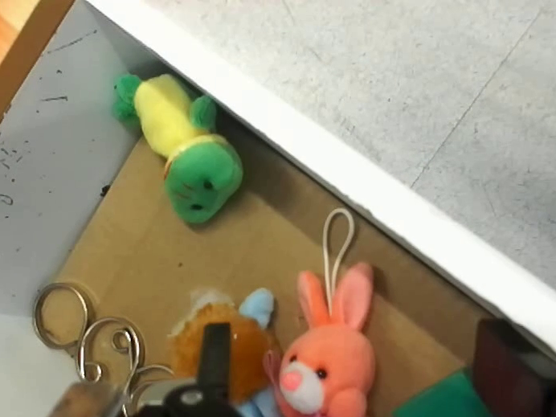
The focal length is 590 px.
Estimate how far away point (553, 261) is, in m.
0.627
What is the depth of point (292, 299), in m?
0.237
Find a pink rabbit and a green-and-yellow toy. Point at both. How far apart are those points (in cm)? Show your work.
Pink rabbit: at (322, 376), depth ≈ 20.6 cm
Green-and-yellow toy: at (176, 115), depth ≈ 23.3 cm
Offset across the image ≈ 11.4 cm
Depth offset = 23.3 - 20.6 = 2.7 cm
Total distance = √(offset across the image² + depth offset²) = √(11.4² + 2.7²) = 11.7 cm
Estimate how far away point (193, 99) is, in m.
0.237
